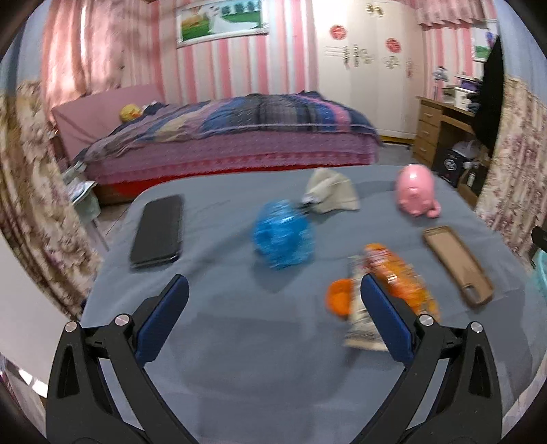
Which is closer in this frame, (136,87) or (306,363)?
(306,363)

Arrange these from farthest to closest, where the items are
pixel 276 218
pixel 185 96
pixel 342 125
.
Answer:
pixel 185 96 → pixel 342 125 → pixel 276 218

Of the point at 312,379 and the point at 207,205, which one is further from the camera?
the point at 207,205

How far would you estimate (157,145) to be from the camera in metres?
1.070

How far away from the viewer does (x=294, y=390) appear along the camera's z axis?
0.130 m

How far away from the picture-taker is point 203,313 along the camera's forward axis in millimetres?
196

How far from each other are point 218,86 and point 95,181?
2172mm

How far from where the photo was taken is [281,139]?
1.096m

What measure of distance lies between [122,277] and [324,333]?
26.2 cm

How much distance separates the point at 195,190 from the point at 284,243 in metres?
0.243

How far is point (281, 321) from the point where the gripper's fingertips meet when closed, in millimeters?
88

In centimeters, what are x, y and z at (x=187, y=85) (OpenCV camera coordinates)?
(-125.9, -192.2, 246.9)

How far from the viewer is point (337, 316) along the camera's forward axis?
0.187 meters

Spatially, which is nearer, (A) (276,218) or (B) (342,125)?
(A) (276,218)

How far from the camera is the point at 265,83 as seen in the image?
8.338ft

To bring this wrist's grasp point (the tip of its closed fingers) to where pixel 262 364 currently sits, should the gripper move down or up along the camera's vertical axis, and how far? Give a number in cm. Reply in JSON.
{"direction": "down", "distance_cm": 9.4}

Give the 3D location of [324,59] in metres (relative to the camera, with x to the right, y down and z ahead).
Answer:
(0.582, -1.790, 1.856)

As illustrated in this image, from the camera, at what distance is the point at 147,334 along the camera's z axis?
6.2 cm

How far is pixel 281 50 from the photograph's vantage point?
2.235m

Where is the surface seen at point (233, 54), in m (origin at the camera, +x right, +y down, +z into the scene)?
(-0.548, -2.250, 2.252)

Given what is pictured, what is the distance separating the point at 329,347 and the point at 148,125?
66.56 inches

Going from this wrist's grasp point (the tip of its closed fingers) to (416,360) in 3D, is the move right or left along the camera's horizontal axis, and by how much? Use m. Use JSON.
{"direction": "right", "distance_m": 0.045}

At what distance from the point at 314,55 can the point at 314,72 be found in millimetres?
272

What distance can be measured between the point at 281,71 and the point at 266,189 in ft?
9.355

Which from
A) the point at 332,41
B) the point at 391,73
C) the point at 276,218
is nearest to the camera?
the point at 276,218

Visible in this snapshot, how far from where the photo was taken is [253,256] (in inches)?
10.23

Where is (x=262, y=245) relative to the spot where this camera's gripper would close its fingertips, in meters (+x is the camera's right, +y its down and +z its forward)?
(-0.011, -0.004, 0.101)
